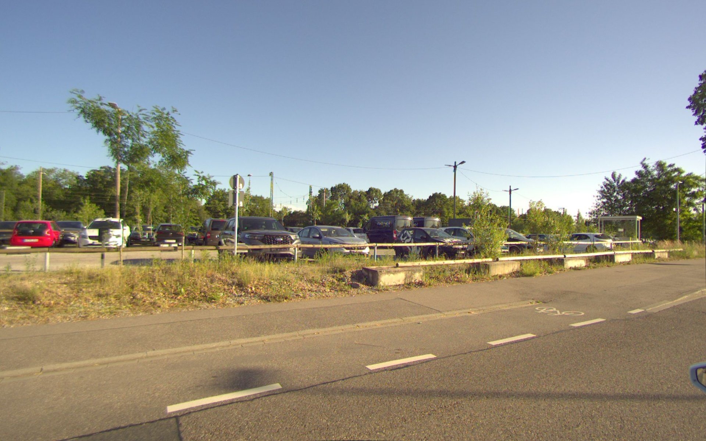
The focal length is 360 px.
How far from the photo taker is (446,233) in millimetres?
16955

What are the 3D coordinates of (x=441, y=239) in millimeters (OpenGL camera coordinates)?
(3484, -622, -14630)

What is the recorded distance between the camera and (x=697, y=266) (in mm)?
13637

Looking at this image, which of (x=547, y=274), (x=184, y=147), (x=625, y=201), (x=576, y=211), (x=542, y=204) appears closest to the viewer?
(x=184, y=147)

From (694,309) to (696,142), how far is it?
57983mm

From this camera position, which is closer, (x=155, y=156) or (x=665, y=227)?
(x=155, y=156)

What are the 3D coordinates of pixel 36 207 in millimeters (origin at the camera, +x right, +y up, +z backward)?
(-29359, 1410, -33269)

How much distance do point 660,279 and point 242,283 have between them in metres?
11.3

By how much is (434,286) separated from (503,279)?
98.1 inches

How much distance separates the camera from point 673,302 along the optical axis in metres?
7.61

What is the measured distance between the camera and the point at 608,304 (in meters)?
7.47

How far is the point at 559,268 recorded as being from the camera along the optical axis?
1258cm

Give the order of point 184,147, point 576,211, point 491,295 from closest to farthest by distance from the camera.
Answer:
1. point 491,295
2. point 184,147
3. point 576,211

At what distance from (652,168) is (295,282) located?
105ft

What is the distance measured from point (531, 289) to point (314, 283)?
548 cm

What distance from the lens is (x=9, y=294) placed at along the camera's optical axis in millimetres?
6075

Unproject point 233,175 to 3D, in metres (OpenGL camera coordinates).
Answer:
(-3.40, 1.27, -10.10)

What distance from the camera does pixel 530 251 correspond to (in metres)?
15.5

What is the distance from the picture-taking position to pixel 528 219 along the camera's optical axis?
706 inches

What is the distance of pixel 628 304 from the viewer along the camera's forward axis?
24.3ft

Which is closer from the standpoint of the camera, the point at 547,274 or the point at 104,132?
the point at 104,132

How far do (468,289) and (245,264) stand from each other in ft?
18.1

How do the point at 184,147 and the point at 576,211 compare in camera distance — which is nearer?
the point at 184,147
